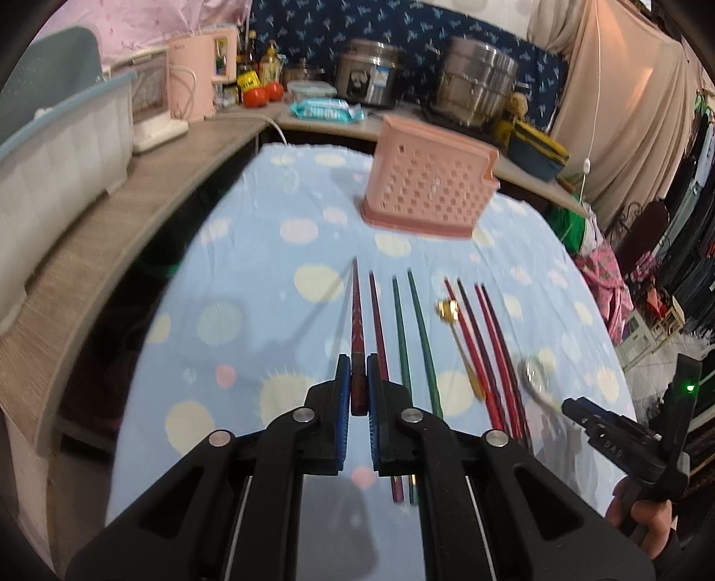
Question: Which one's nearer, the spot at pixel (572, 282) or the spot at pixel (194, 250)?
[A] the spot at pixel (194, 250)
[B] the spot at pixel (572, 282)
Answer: A

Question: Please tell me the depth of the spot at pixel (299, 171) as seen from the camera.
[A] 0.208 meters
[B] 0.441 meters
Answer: B

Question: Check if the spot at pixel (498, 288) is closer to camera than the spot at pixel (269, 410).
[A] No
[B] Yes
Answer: A

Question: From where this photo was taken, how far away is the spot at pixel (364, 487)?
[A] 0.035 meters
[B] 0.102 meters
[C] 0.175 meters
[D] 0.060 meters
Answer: C

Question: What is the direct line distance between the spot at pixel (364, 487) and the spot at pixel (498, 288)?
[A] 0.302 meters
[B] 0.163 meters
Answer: A

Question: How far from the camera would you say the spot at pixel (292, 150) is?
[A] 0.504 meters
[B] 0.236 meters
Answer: A

